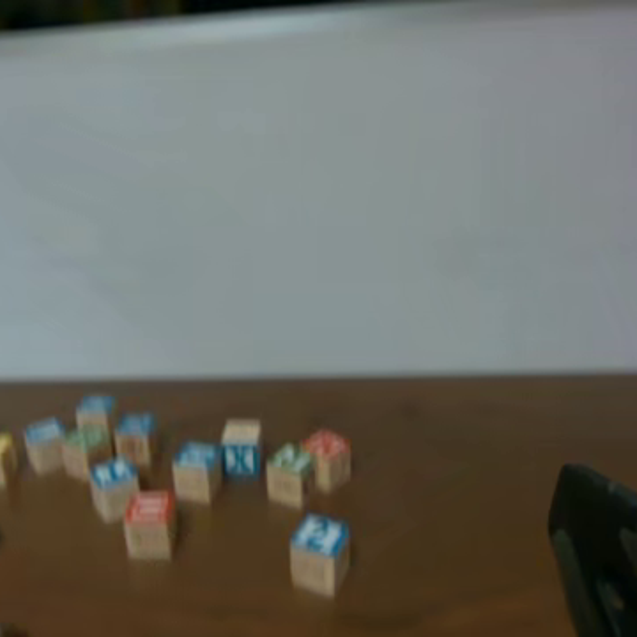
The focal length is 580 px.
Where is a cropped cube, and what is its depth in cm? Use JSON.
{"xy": [200, 459], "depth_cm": 45.1}
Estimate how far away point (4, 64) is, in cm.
57.4
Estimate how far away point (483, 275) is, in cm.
60.6
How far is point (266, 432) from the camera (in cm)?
54.2
